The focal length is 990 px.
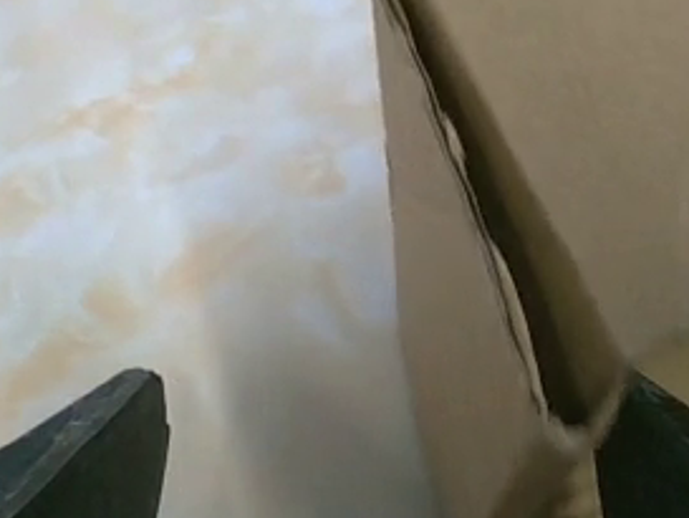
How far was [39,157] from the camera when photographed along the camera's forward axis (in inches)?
7.73

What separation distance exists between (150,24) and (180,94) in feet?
0.063

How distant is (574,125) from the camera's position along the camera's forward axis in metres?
0.104

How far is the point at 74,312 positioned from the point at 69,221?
0.74 inches

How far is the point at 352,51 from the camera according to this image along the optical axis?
20.0 centimetres

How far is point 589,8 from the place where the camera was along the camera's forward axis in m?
0.110

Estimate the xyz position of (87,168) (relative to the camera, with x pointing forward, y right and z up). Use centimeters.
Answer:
(19.5, -5.0, 1.8)

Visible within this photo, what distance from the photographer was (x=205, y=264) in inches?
7.27

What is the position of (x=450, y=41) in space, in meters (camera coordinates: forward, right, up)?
(0.109, 0.012, 0.024)

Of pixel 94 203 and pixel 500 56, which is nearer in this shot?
pixel 500 56

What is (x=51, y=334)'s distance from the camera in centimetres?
18.2

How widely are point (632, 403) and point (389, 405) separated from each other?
54 millimetres

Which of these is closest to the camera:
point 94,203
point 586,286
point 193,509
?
point 586,286

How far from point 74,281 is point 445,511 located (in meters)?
0.080

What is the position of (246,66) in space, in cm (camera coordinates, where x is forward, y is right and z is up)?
(20.1, -2.0, 3.9)

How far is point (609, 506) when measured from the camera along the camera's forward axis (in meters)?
0.138

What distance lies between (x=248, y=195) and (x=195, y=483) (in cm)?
5.5

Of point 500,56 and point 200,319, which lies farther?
point 200,319

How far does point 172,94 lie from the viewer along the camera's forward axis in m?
0.200

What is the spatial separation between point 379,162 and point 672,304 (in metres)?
0.099

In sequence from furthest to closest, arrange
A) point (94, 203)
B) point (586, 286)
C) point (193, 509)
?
1. point (94, 203)
2. point (193, 509)
3. point (586, 286)

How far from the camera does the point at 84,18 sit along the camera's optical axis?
0.209 meters

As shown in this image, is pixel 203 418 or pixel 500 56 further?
pixel 203 418
